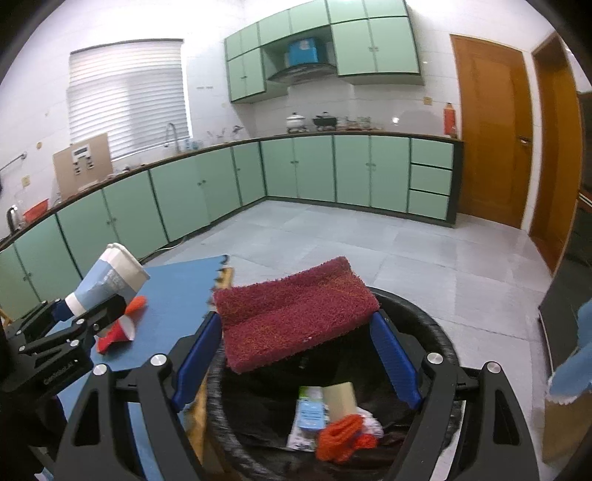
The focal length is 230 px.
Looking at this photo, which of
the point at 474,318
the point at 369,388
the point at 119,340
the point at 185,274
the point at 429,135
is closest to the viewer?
the point at 119,340

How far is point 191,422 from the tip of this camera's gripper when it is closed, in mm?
235

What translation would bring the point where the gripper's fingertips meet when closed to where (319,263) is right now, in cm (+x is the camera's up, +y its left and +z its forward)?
(-3.8, -14.4, 131.3)

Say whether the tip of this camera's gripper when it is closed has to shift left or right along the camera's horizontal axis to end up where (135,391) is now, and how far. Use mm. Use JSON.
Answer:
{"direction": "left", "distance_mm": 57}

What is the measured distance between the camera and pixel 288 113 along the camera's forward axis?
263.1 cm

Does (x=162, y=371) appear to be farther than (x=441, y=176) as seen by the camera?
No

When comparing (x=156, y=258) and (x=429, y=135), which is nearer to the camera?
(x=429, y=135)

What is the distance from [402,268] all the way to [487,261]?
744 millimetres

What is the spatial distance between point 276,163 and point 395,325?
244.9cm

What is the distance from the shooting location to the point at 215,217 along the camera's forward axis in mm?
2202

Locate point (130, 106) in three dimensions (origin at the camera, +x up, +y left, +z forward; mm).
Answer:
(1480, 1694, 1472)

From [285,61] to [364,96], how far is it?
121.3 centimetres

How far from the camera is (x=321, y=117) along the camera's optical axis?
2060 millimetres

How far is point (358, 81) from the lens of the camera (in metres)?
1.827

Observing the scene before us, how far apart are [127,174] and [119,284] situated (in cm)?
181.2

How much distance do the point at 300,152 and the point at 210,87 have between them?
61.12 inches

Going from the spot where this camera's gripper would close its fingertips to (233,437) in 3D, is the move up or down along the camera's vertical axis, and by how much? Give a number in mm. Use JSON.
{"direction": "down", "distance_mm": 164}

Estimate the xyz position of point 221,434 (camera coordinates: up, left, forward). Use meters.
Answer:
(-0.203, 0.083, 0.180)

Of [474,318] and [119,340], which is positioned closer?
[119,340]

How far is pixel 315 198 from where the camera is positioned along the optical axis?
2.410m

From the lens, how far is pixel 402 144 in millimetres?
1625

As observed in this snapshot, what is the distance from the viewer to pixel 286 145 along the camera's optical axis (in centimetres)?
228.6

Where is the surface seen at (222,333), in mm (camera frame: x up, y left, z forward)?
(-43, 39, 110)

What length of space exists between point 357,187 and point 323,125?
797mm

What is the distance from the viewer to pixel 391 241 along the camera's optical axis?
1603 millimetres

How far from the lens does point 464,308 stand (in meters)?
0.919

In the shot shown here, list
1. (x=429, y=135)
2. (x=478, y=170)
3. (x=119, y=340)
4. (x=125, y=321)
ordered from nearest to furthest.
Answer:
(x=119, y=340)
(x=125, y=321)
(x=429, y=135)
(x=478, y=170)
